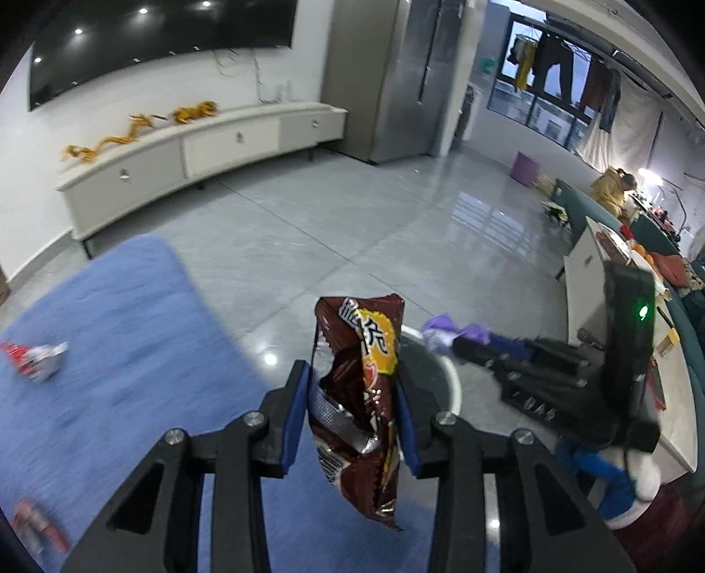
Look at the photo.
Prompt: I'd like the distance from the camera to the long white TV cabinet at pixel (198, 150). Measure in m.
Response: 1.028 metres.

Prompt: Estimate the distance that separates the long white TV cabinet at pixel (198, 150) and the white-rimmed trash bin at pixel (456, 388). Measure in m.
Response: 1.399 metres.

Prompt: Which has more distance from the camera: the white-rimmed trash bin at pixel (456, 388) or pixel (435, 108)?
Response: Pixel (435, 108).

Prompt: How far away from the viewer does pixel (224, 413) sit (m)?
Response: 0.159 metres.

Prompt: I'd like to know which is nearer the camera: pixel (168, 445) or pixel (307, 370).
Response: Pixel (168, 445).

